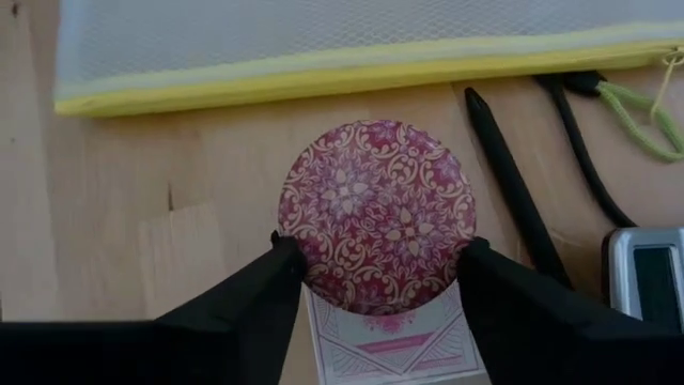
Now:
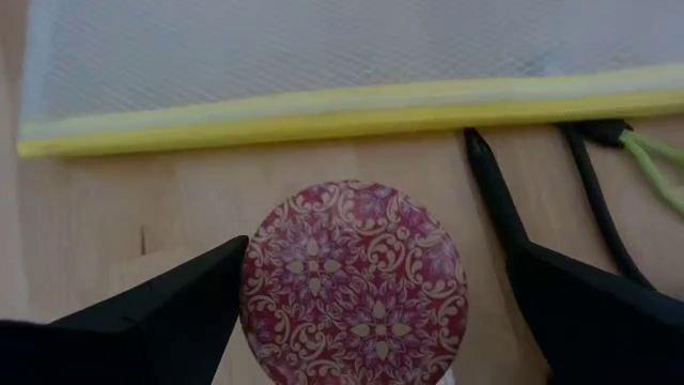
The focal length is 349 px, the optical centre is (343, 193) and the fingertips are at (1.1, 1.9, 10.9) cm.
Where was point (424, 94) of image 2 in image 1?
[428, 54]
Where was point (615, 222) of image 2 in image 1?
[596, 169]
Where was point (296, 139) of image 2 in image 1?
[314, 97]
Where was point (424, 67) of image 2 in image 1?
[426, 31]
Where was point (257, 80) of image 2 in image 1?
[276, 43]
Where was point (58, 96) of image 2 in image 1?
[93, 58]
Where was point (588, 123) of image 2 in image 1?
[567, 75]
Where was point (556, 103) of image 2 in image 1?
[538, 56]
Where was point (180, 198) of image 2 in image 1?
[206, 156]
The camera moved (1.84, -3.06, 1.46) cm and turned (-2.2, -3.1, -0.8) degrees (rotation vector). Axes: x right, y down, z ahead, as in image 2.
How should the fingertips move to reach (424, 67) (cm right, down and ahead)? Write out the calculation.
In image 1: (426, 31)
Lens distortion: small
Corrected for the turn = (426, 31) rotated by (2.2, 3.1, 0.8) degrees = (450, 13)
Shift in y = 13 − 67 = -54 px
Pixels from centre = 13 − 193 = -180 px
Depth = (focal length × move down − pixels from centre × move ahead) ÷ shift = (349 × (-3.06) − (-180) × 1.46) ÷ (-54) = (-1067.94 − (-262.8)) ÷ (-54) = -805.14 ÷ (-54) = 14.9 cm
Right of the camera = (x − centre x) × depth ÷ focal length = (424 − 343) × 14.9 ÷ 349 = 3.5 cm
Down from the camera = (y − centre y) × depth ÷ focal length = (67 − 193) × 14.9 ÷ 349 = -5.4 cm
Offset = (right, down, depth) − fingertips = (3.5, -5.4, 14.9) − (1.1, 1.9, 10.9) = (2.4, -7.3, 4.0) cm
Would the fingertips close on that exact spot? no
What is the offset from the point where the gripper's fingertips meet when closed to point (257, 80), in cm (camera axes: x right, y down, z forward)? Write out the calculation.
In image 1: (276, 43)
Lens distortion: small
Corrected for the turn = (276, 43) rotated by (2.2, 3.1, 0.8) degrees = (297, 27)
Shift in y = 27 − 80 = -53 px
Pixels from centre = 27 − 193 = -166 px
Depth = (focal length × move down − pixels from centre × move ahead) ÷ shift = (349 × (-3.06) − (-166) × 1.46) ÷ (-53) = (-1067.94 − (-242.36)) ÷ (-53) = -825.58 ÷ (-53) = 15.6 cm
Right of the camera = (x − centre x) × depth ÷ focal length = (257 − 343) × 15.6 ÷ 349 = -3.8 cm
Down from the camera = (y − centre y) × depth ÷ focal length = (80 − 193) × 15.6 ÷ 349 = -5.1 cm
Offset = (right, down, depth) − fingertips = (-3.8, -5.1, 15.6) − (1.1, 1.9, 10.9) = (-4.9, -7.0, 4.7) cm
Would the fingertips close on that exact spot? no
